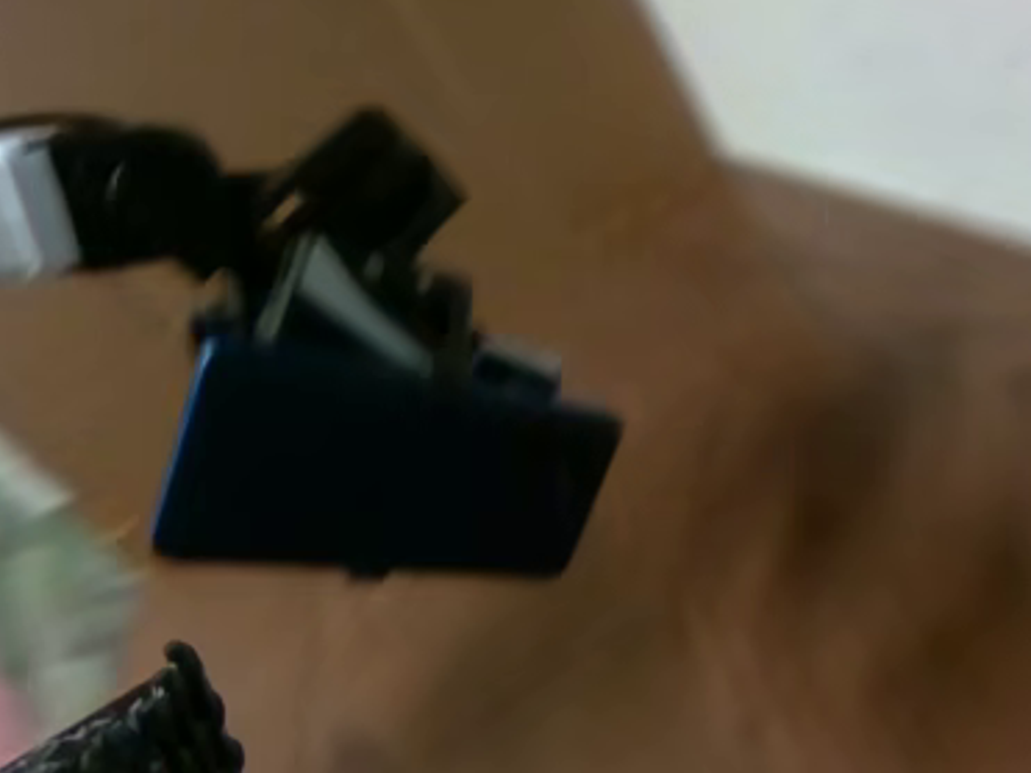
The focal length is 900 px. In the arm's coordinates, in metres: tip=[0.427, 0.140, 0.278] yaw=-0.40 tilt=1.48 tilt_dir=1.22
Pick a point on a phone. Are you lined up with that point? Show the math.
Phone: at (379, 485)
Going straight down, the gripper lands: below the picture
Error right in the picture ≈ -0.126 m
Error up in the picture ≈ 0.181 m
Picture right, in the arm's axes = (cos(yaw), sin(yaw)) = (cos(-0.40), sin(-0.40)) = (0.921, -0.389)
Picture up, in the arm's axes = (-sin(yaw), cos(yaw)) = (0.389, 0.921)
Move = error right * picture right + error up * picture up = -0.126 * (0.921, -0.389) + 0.181 * (0.389, 0.921) = (-0.046, 0.216) m
New position = tip + move = (0.427, 0.140) + (-0.046, 0.216) = (0.381, 0.356) m
Distance to move = sqrt((-0.046)^2 + 0.216^2) = 0.221 m
Lined up (within 0.02 m)? 0.221 >= 0.02, so no
